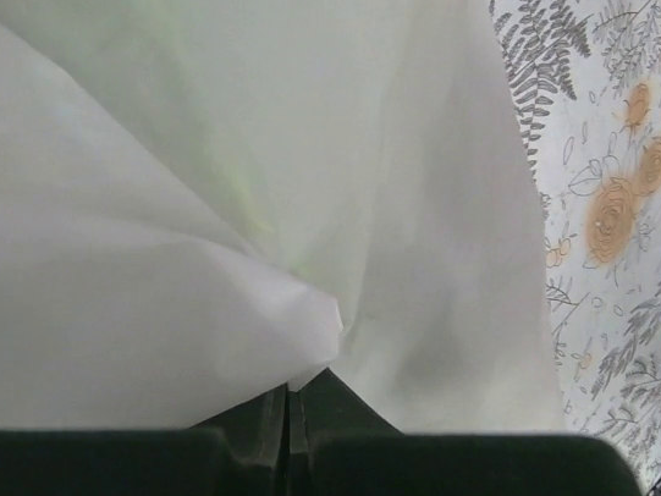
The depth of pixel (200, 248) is 13.9 cm.
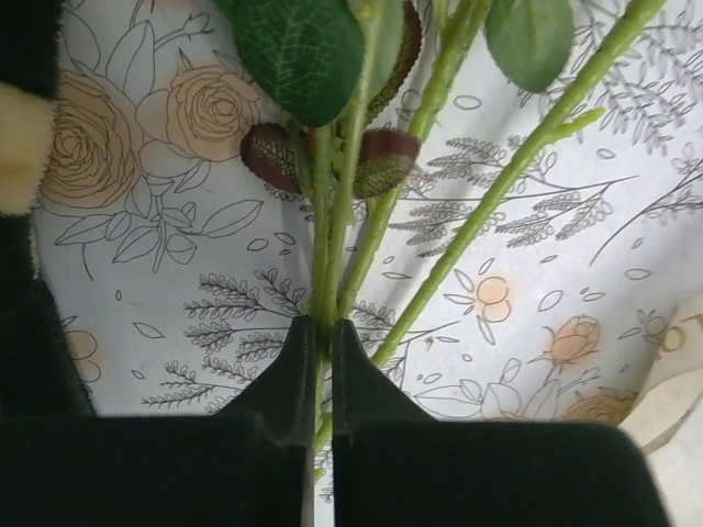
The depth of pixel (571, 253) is 15.7 cm.
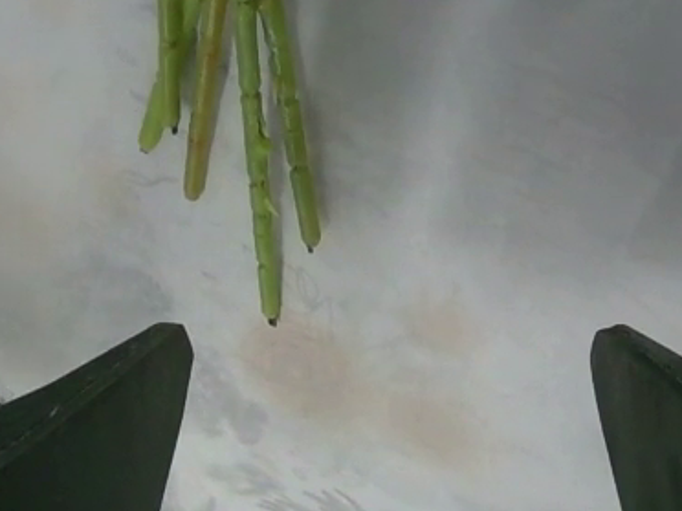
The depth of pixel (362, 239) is 20.1 cm.
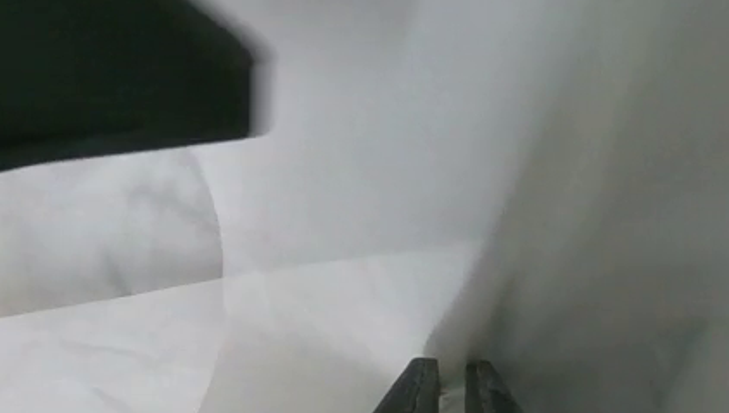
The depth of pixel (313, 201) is 15.8 cm.
